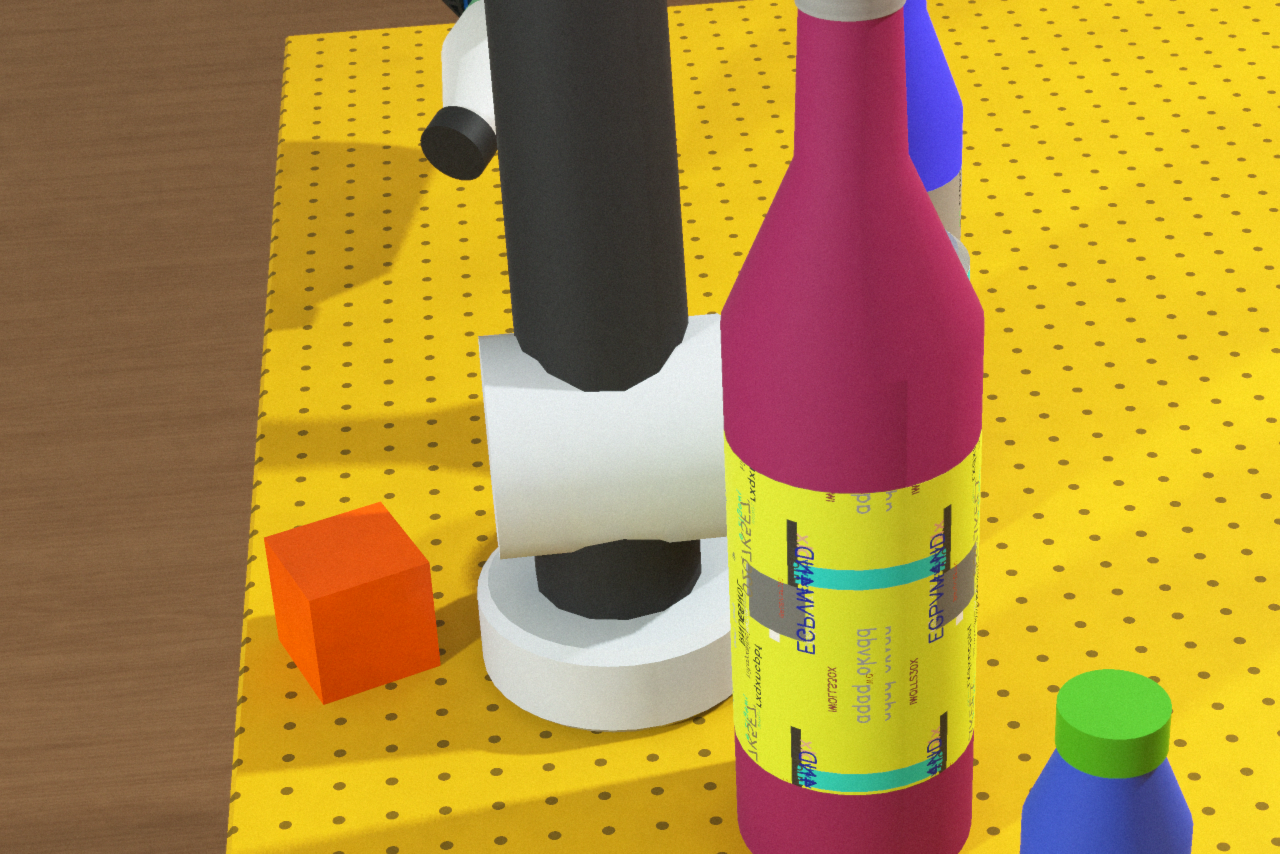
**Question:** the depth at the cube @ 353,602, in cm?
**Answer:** 90.3 centimetres

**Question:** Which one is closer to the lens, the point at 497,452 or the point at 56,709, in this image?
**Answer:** The point at 497,452

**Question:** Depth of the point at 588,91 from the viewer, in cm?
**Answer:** 82.3 centimetres

